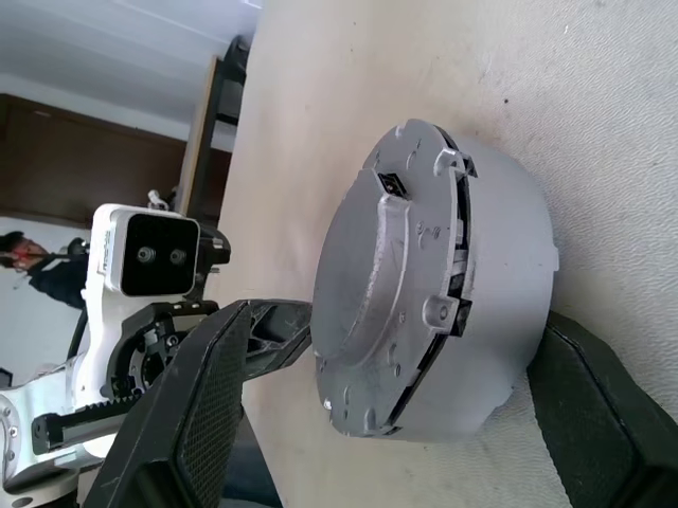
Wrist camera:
Tell which is farther away: point (109, 289) or point (637, 285).
=> Point (109, 289).
Distance from camera to the motor housing located at (498, 287): does it exceed 48 mm?
=> Yep.
How far does the camera sit from the lid located at (392, 287)?
=> 92 mm.
I'd like the distance from the camera to point (567, 88).
=> 116 mm.
i need the depth for point (189, 325)
=> 189 mm.
Is the camera more than 100 mm away from point (389, 476)?
=> Yep.
